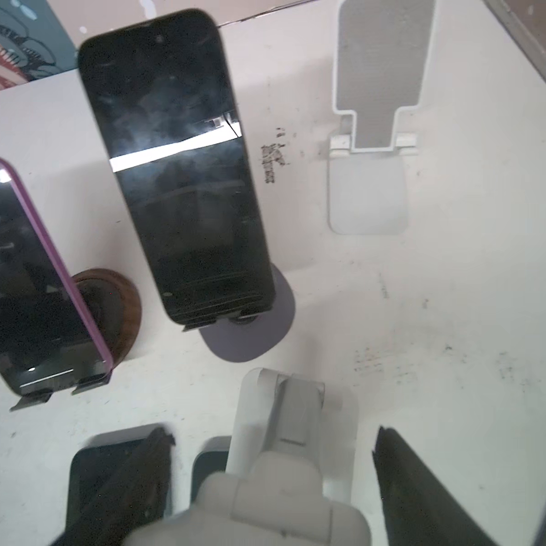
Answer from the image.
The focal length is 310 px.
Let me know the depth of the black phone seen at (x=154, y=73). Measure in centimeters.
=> Around 14.5 centimeters
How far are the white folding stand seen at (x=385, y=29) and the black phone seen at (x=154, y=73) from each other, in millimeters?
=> Around 153 millimeters
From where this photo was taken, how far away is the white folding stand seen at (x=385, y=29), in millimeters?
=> Around 201 millimeters
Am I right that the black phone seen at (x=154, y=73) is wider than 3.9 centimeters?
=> Yes
